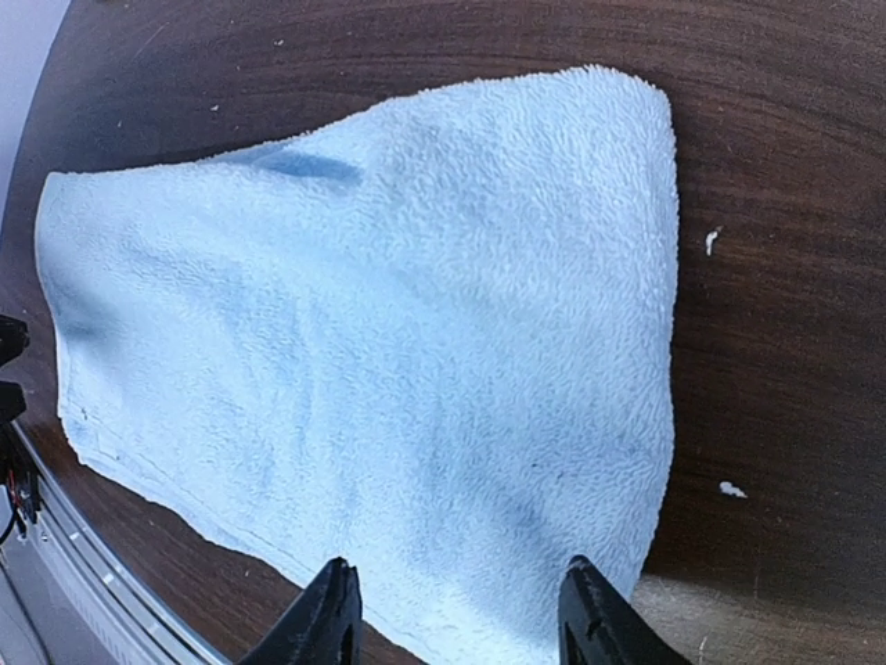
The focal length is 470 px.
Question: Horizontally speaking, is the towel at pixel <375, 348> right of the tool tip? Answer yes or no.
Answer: no

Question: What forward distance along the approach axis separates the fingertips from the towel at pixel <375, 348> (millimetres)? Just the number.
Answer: 60

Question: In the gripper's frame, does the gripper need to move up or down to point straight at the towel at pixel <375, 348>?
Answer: up

